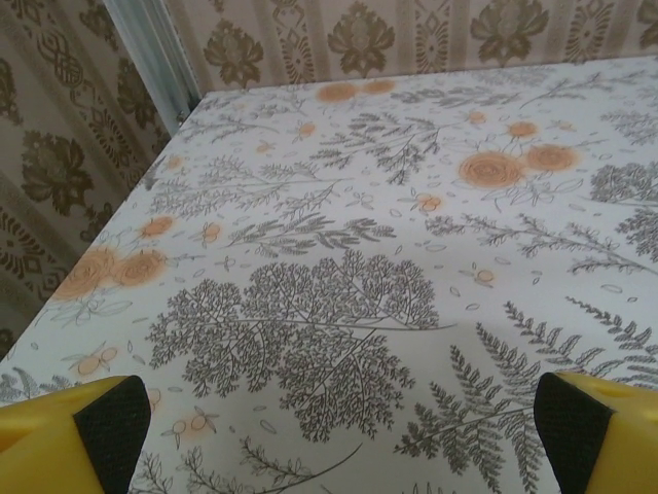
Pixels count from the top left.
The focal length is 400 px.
* **excess range of the spot at pixel (123, 128) relative to the spot at pixel (514, 109):** 8.8 cm
* **the spot at pixel (486, 136) → the spot at pixel (218, 185) length:** 20.7 cm
* **the spot at pixel (218, 185) camera distance:** 30.9 cm
* **lens-to-spot at pixel (102, 276) distance:** 25.9 cm
* **the spot at pixel (486, 136) distance from lens:** 29.9 cm
* **the spot at pixel (145, 37) z-depth:** 40.2 cm
* **depth reading for the spot at pixel (183, 303):** 23.3 cm
